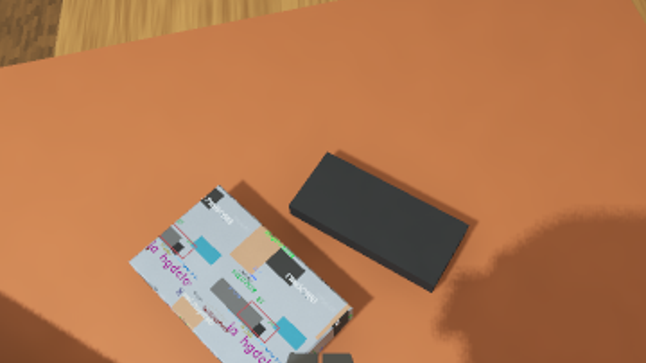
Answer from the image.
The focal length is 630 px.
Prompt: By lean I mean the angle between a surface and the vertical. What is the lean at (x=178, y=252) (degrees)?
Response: About 90 deg

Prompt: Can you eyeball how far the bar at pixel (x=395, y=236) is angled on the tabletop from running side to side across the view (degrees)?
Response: About 32 deg

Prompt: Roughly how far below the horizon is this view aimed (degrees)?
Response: About 61 deg

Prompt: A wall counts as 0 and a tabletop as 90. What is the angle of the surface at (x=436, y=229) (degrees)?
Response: About 90 deg

